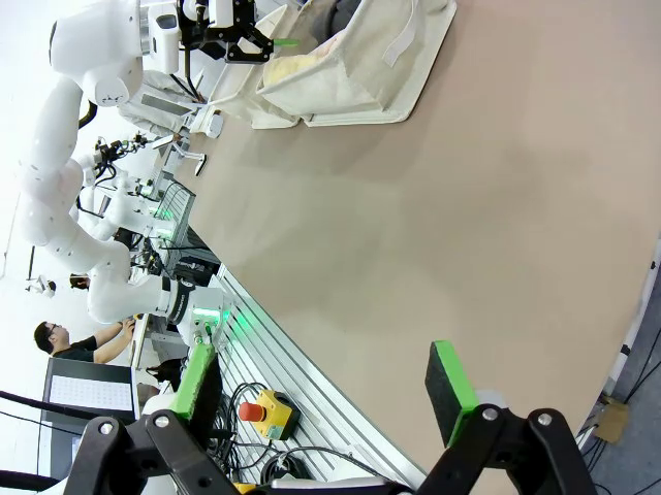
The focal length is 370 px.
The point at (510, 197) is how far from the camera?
About 303 mm
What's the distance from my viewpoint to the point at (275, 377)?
About 777 mm
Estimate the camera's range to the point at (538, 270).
About 267 mm
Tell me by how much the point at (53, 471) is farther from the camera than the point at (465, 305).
About 417 mm
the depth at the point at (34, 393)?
About 3066 mm
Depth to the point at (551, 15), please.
About 297 mm
